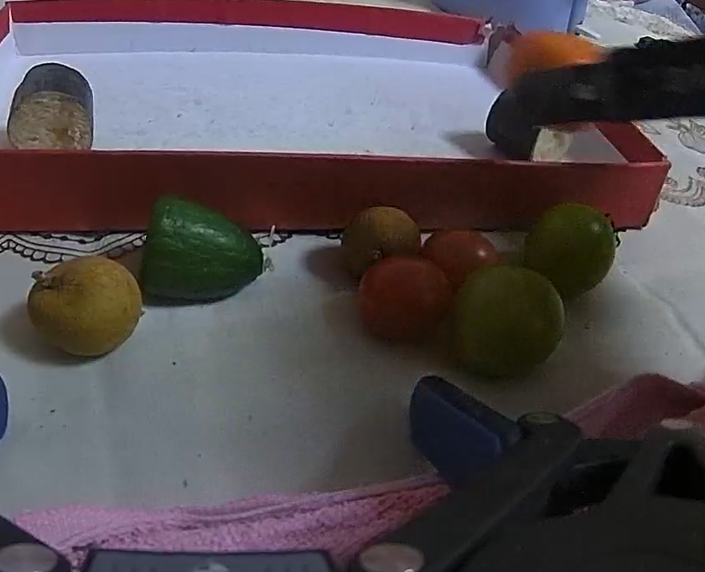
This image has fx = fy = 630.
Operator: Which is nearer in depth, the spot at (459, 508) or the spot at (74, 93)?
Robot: the spot at (459, 508)
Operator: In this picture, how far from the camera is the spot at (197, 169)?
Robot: 19.1 cm
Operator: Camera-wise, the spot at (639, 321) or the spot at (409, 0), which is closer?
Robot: the spot at (639, 321)
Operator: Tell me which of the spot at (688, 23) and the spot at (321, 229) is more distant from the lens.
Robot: the spot at (688, 23)
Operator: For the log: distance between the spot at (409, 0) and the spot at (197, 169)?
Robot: 44.1 cm
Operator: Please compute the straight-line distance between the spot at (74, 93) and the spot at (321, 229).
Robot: 10.8 cm
